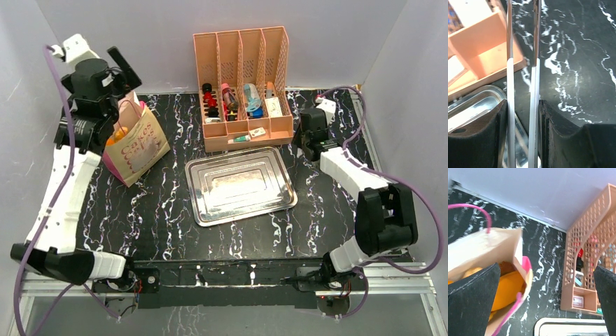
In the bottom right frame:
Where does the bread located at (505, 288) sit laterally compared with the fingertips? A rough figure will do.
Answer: 10 centimetres left
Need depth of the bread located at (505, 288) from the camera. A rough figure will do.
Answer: approximately 39 centimetres
